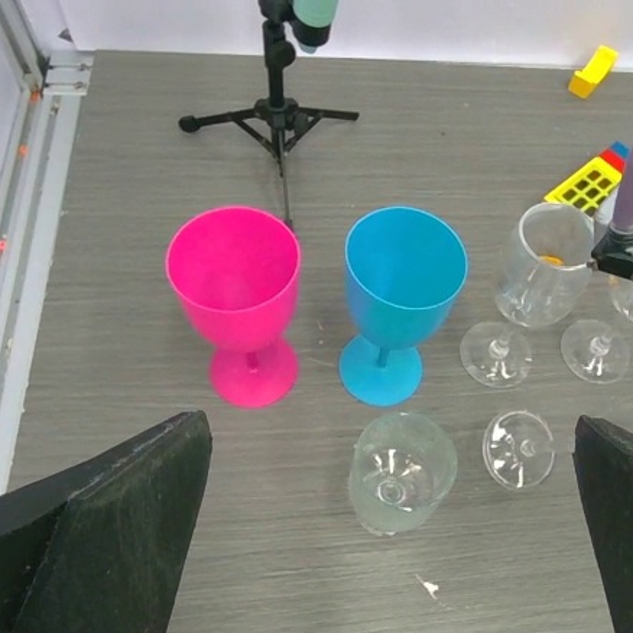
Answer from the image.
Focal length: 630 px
Prompt: Robot, is the blue cup at <408, 263> under 20 cm from your finger tips?
Response: no

